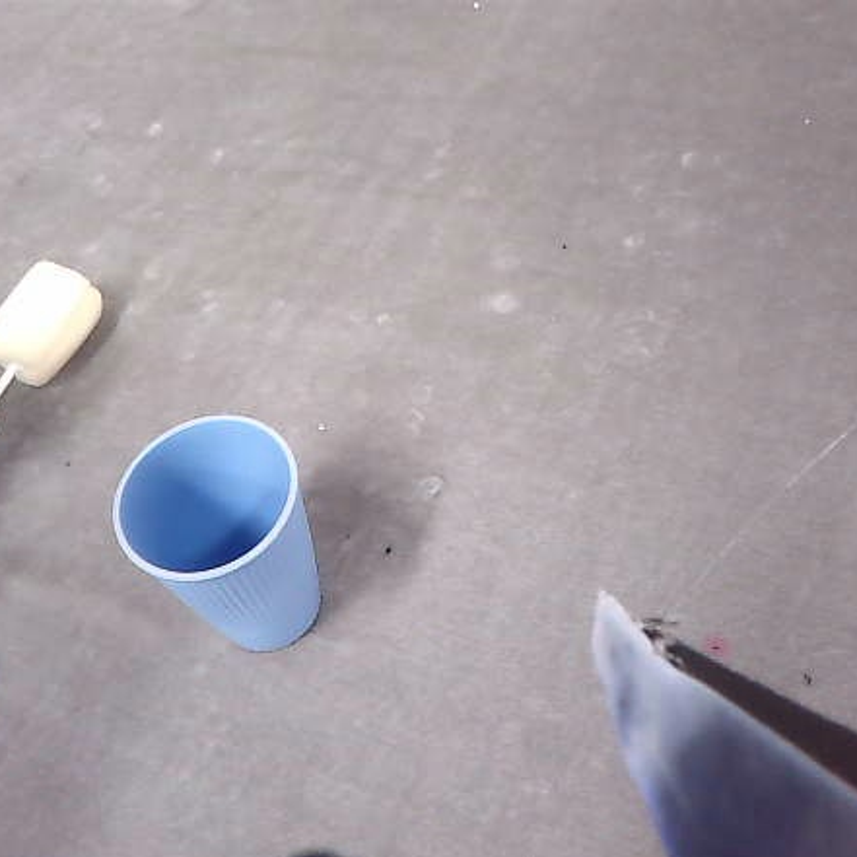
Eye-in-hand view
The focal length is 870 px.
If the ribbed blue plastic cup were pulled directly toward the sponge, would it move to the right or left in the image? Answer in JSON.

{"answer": "left"}

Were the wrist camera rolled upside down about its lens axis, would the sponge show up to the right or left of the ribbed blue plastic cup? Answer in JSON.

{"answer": "right"}

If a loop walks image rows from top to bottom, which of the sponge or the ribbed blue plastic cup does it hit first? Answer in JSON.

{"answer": "the sponge"}

